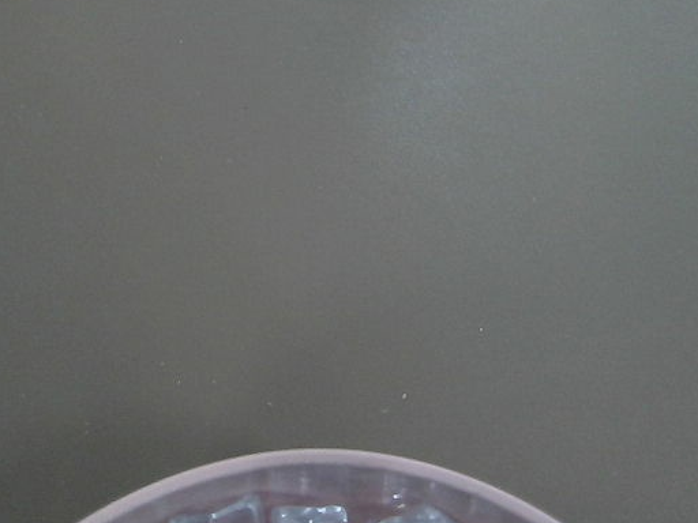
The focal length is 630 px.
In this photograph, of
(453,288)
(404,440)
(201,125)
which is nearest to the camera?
(404,440)

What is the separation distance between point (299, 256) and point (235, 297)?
32 mm

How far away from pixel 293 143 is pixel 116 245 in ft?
0.297

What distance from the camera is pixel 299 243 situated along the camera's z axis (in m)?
0.271

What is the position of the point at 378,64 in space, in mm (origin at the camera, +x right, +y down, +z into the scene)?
(14, -95, 307)

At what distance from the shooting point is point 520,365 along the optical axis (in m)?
0.258

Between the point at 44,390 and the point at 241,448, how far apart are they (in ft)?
0.267

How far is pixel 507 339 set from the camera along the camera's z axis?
0.261 meters

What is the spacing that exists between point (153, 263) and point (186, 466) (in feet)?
0.275

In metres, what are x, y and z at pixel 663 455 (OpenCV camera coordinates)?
(0.120, 0.074, 0.248)

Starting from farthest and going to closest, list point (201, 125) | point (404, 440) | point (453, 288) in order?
point (201, 125), point (453, 288), point (404, 440)

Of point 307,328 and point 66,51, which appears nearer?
point 307,328

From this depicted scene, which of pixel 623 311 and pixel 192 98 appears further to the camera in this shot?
pixel 192 98

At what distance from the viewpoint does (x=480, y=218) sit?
28.0cm

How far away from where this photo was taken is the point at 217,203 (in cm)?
27.6

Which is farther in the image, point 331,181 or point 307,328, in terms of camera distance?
point 331,181

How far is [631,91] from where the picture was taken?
1.012 ft

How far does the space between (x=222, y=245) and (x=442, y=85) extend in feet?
0.427

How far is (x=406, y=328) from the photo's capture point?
0.260 m

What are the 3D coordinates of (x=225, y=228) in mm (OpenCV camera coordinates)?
(-53, -14, 272)

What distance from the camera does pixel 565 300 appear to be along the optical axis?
0.269 m

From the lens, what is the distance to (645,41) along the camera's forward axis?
0.320 m

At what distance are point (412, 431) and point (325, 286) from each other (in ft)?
0.221
